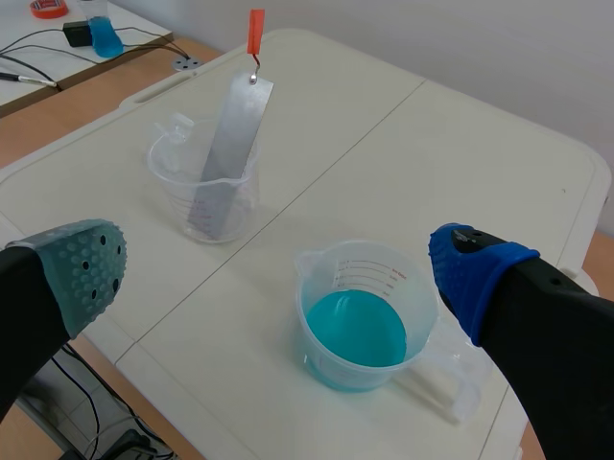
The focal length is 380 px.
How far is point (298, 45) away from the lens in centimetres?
61.0

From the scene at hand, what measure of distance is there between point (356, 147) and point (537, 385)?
415mm

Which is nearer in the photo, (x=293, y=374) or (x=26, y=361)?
(x=26, y=361)

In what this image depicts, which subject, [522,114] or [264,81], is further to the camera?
[522,114]

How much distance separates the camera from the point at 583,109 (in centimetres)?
59.8

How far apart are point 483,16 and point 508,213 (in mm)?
373

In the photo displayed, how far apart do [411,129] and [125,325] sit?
40.1cm

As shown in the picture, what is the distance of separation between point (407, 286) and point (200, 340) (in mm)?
172

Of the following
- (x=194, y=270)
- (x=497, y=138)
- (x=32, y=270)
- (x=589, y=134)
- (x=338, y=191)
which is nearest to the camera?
(x=32, y=270)

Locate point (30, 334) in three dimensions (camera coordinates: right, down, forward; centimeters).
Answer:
(-6.0, 2.3, 7.9)

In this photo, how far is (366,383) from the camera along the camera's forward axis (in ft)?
0.845

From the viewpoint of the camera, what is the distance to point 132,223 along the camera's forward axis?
0.375 meters

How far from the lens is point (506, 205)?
0.425m

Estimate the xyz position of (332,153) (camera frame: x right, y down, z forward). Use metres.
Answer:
(0.024, -0.090, 0.459)

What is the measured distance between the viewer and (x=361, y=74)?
1.873 ft

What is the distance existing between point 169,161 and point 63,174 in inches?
6.29

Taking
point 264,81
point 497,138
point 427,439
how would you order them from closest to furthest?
point 427,439
point 264,81
point 497,138

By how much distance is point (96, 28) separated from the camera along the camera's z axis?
2.956 feet

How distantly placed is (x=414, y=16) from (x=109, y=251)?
71.2 cm

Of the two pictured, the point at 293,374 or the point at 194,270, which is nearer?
the point at 293,374

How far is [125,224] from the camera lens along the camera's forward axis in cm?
37.3

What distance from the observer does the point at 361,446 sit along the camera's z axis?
26.7 cm

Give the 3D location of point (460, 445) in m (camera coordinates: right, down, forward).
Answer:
(0.108, 0.160, 0.272)
